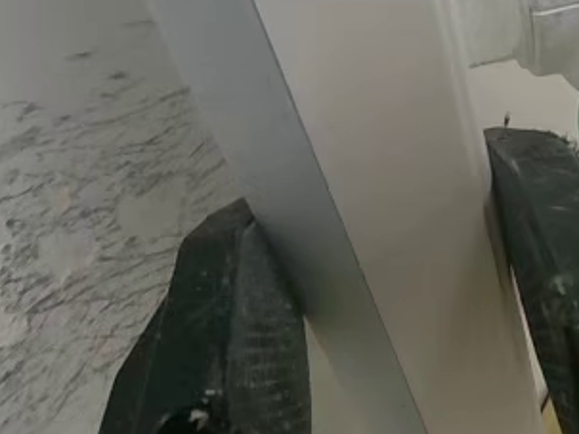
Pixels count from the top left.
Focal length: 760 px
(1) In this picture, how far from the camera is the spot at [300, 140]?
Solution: about 3.0 inches
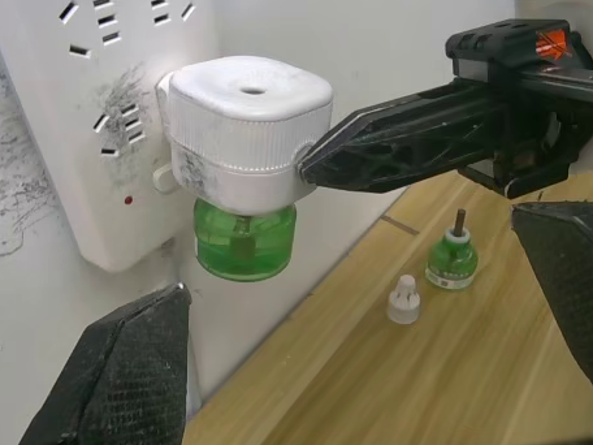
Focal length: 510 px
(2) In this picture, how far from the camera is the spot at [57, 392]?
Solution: about 2.8 inches
